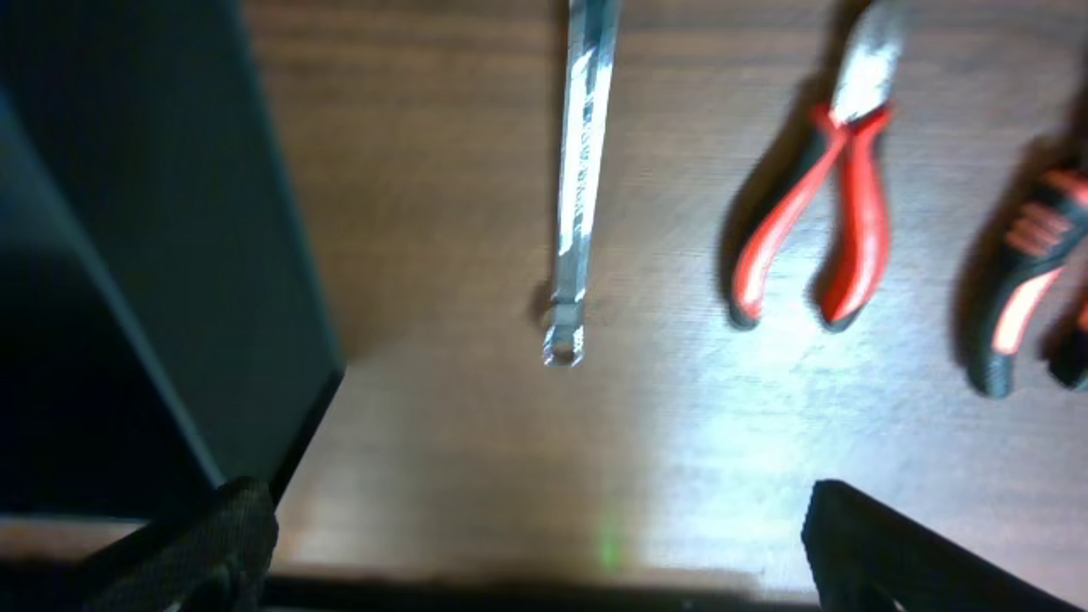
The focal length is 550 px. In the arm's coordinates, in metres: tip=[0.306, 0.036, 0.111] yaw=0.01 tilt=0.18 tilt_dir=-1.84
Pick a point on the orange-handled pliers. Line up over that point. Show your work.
Orange-handled pliers: at (852, 119)
Going straight down, the gripper lands at: (558, 207)
Offset right in the picture ~ 0.086 m
Offset up in the picture ~ 0.035 m
Picture right, in the arm's axes = (cos(yaw), sin(yaw)) = (cos(0.01), sin(0.01)) = (1.000, 0.010)
Picture up, in the arm's axes = (-sin(yaw), cos(yaw)) = (-0.010, 1.000)
Move = offset right * picture right + offset up * picture up = 0.086 * (1.000, 0.010) + 0.035 * (-0.010, 1.000) = (0.086, 0.036) m
New position = tip + move = (0.306, 0.036) + (0.086, 0.036) = (0.392, 0.072) m
Distance to move = sqrt(0.086**2 + 0.036**2) = 0.093 m
Already lined up (within 0.02 m)? 0.093 >= 0.02, so no
